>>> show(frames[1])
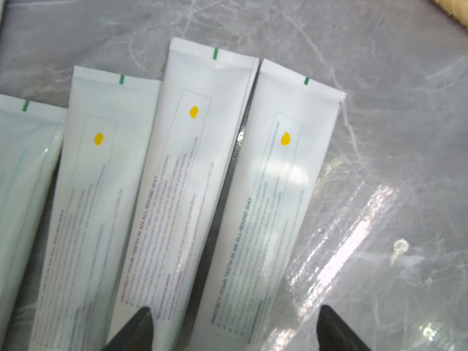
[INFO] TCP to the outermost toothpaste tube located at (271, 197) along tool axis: 4.9 centimeters
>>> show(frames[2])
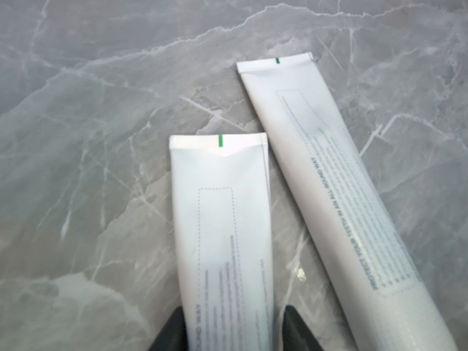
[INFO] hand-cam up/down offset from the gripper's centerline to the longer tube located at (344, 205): up 3.3 centimeters
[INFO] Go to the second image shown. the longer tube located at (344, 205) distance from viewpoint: 10.6 centimeters
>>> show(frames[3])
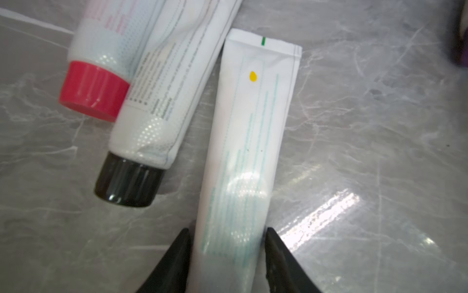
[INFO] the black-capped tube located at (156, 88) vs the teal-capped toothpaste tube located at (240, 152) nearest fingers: the teal-capped toothpaste tube
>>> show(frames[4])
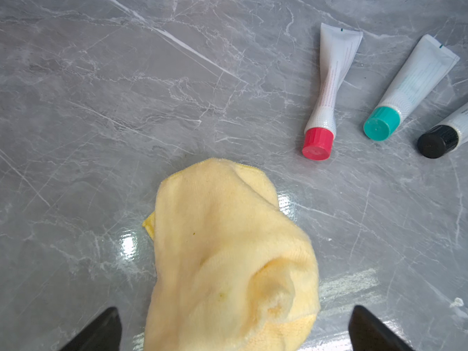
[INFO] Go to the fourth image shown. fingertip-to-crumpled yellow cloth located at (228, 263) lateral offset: left 0.8 centimeters
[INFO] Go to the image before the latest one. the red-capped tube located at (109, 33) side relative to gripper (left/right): left
